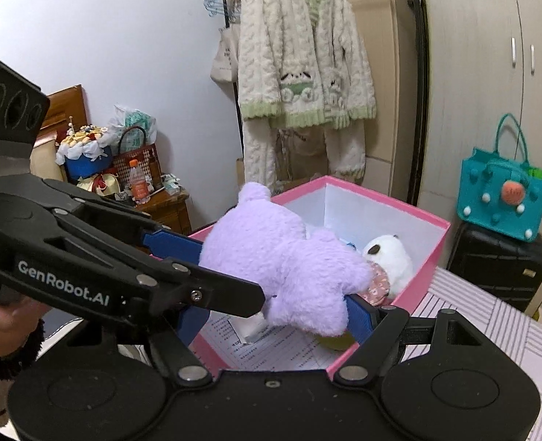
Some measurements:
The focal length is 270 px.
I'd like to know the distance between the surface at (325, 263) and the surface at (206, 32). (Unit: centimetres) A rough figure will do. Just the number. 142
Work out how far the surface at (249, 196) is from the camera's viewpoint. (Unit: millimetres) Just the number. 177
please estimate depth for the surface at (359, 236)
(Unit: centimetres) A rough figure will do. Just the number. 39
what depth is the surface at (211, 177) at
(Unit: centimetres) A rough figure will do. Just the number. 146
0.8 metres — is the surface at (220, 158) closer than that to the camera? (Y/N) N
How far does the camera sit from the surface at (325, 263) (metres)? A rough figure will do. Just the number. 0.14
